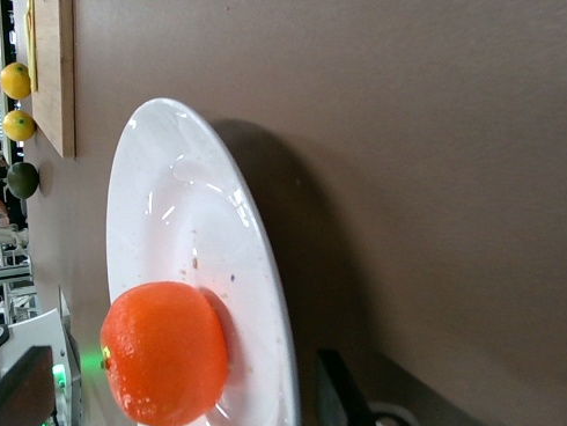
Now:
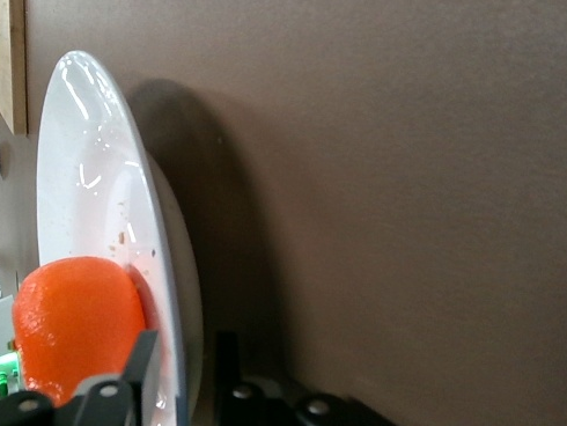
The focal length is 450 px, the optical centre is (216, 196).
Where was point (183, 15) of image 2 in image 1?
[260, 69]
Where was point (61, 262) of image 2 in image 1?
[145, 287]
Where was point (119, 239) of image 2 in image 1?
[192, 263]
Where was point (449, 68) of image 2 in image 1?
[526, 144]
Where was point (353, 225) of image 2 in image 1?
[438, 264]
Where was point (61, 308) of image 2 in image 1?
[153, 329]
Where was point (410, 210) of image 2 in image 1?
[492, 255]
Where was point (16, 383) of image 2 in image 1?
[62, 393]
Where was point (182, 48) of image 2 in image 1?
[258, 97]
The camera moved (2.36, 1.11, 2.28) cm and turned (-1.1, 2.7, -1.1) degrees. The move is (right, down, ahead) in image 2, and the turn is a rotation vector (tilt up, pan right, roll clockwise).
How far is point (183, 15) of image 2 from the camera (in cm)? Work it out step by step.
Same point in image 1: (260, 69)
Lens distortion: small
Corrected for the turn = (260, 69) rotated by (1.1, -2.7, 1.1) degrees = (241, 61)
Shift in x = 241 - 183 = 58 px
Pixels from centre = 241 - 216 = 25 px
Depth = (focal length · move right - pixels from centre · move ahead) / shift = (450 · 2.36 - 25 · 2.28) / 58 = (1062 - 57) / 58 = 1005 / 58 = 17.3 cm
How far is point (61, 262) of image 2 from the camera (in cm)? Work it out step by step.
Same point in image 1: (145, 287)
Lens distortion: small
Corrected for the turn = (145, 287) rotated by (1.1, -2.7, 1.1) degrees = (122, 277)
Shift in x = 122 - 61 = 61 px
Pixels from centre = 122 - 216 = -94 px
Depth = (focal length · move right - pixels from centre · move ahead) / shift = (450 · 2.36 - (-94) · 2.28) / 61 = (1062 - (-214.32)) / 61 = 1276.32 / 61 = 20.9 cm
